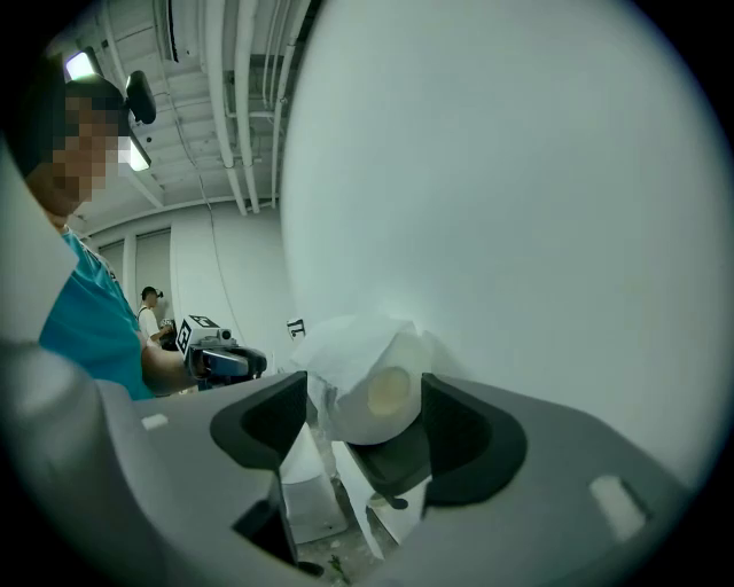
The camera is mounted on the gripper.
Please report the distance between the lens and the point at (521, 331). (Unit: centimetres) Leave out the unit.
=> 8.5
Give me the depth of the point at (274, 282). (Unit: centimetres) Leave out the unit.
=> 196.8
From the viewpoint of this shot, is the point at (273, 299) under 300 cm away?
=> yes
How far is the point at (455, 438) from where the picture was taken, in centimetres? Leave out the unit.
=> 5.2
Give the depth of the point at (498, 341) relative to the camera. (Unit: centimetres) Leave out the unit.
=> 9.9
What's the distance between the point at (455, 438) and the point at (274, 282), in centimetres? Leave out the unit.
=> 224.6
